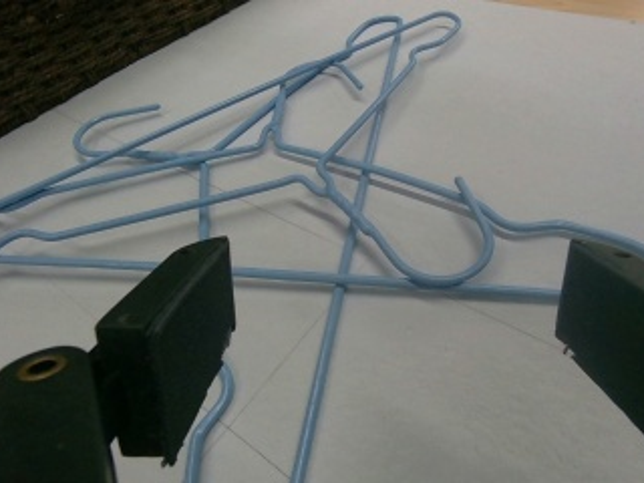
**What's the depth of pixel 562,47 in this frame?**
307mm.

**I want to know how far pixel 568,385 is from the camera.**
151mm.

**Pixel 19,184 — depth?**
289mm.

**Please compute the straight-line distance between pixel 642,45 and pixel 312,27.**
258mm.

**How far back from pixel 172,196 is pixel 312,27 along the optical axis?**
125mm.

